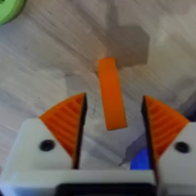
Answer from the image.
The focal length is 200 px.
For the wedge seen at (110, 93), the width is 0.019 m.
